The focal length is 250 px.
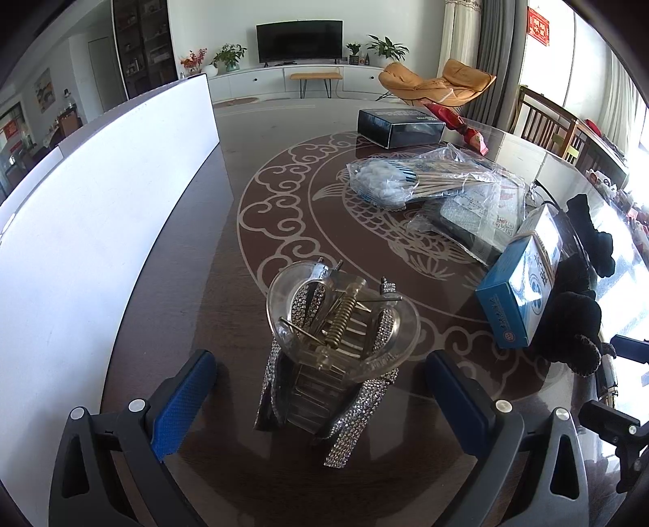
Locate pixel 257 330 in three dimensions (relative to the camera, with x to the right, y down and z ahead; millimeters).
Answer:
(-32, 27, 127)

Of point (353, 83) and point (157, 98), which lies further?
point (353, 83)

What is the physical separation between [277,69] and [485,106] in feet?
6.927

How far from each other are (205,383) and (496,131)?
676 mm

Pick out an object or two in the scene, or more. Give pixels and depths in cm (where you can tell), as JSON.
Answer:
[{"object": "white board", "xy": [101, 202]}, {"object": "red packet", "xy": [458, 125], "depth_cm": 28.3}, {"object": "black box", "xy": [399, 127], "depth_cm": 23.2}]

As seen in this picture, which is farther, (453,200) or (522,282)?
(453,200)

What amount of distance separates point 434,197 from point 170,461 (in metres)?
0.245

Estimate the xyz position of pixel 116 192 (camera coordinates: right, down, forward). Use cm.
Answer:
(-12.8, -5.6, 11.3)

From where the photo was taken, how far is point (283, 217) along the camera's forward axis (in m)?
0.179

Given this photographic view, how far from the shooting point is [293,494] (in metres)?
0.079

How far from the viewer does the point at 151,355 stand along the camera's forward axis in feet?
0.378

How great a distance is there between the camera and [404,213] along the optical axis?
18.4 centimetres

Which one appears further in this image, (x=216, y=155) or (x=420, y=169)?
(x=216, y=155)

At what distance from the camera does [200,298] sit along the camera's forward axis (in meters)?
0.138

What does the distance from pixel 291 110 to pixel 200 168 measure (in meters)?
0.225

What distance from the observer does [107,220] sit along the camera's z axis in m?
0.108

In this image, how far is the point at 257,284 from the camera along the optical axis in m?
0.144

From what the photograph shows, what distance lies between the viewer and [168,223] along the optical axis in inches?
7.07
